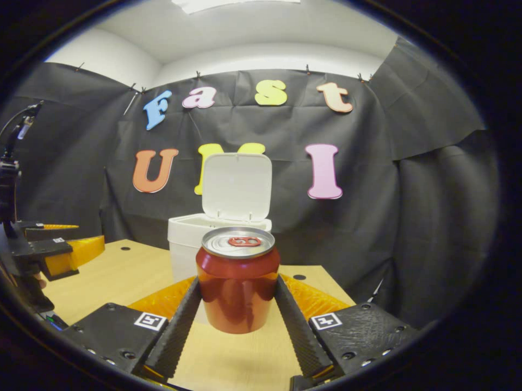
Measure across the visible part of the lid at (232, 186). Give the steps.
True size: about 19.4 cm
Opposite edges: (202, 185), (271, 188)
Size in the image = sqrt((271 - 202)^2 + (188 - 185)^2) = 69 px
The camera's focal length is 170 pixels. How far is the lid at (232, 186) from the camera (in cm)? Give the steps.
Depth = focal length * true size / size in the image = 170 * 19.4 / 69 = 47.8 cm
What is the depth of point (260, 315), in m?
0.109
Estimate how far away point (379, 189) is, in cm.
65.4
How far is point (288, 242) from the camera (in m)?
0.765
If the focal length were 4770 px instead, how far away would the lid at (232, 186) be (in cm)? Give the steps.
Depth = focal length * true size / size in the image = 4770 * 19.4 / 69 = 1341.1 cm
